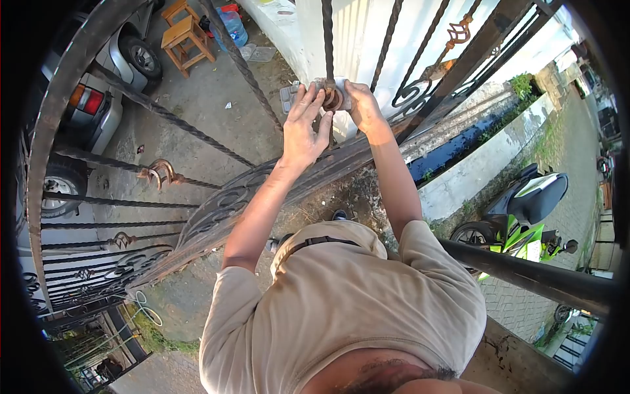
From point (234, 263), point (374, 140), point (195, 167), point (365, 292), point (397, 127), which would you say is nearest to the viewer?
point (365, 292)

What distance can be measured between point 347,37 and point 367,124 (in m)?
0.32

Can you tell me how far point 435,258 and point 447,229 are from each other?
1.63m

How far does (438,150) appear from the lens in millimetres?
2000

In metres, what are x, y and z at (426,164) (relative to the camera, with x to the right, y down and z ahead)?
(1.188, -0.372, 2.046)

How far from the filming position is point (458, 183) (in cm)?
161.0

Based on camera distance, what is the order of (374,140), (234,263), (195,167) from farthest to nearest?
(195,167)
(374,140)
(234,263)

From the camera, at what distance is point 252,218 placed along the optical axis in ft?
1.16

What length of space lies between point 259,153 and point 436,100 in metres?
1.20

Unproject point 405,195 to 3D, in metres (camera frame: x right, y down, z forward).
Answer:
(0.173, -0.003, 0.392)

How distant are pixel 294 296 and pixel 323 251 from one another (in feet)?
0.49

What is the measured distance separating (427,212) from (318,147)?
5.152 feet

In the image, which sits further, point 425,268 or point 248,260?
point 248,260

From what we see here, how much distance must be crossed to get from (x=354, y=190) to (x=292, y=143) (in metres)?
1.14

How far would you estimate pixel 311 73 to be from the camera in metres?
0.97

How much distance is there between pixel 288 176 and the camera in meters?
0.35

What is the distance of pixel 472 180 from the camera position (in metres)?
1.57

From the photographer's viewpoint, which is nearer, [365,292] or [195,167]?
[365,292]

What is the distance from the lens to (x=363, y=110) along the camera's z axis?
0.35m

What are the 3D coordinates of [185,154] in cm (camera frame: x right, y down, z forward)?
(-109.3, -34.8, 132.0)

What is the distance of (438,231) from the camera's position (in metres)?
1.56

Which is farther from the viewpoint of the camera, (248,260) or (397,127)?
(397,127)

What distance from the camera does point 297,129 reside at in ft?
1.03
